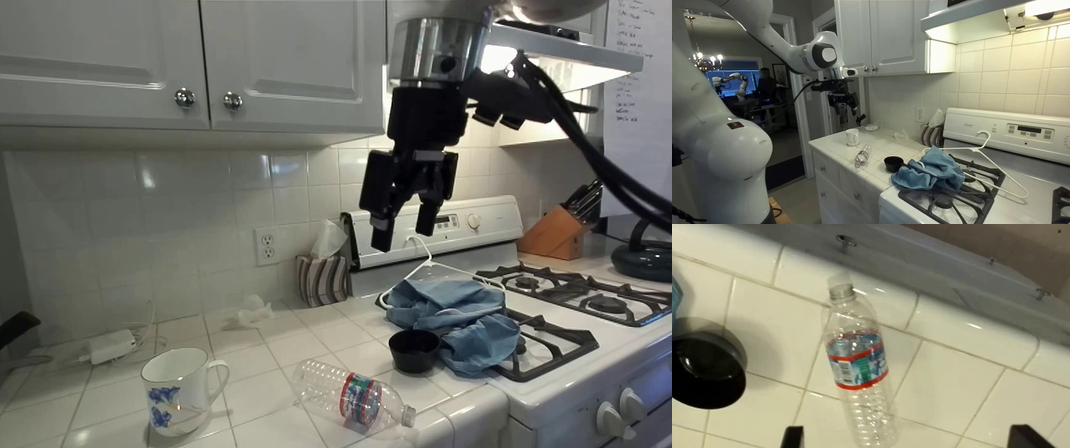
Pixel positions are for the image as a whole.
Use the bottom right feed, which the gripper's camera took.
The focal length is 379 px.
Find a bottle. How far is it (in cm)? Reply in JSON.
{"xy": [860, 363], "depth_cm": 39.5}
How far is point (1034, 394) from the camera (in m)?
0.48
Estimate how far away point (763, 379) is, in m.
0.48
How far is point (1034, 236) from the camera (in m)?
1.27
